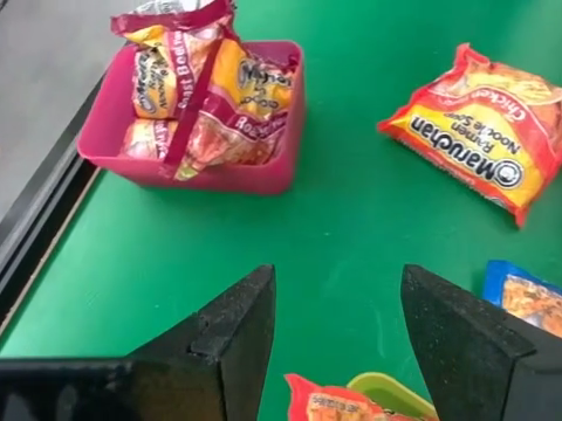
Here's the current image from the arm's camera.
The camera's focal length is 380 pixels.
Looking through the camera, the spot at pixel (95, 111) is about 13.8 inches away.
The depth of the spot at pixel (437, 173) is 12.6 inches.
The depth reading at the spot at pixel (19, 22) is 80.1 inches.
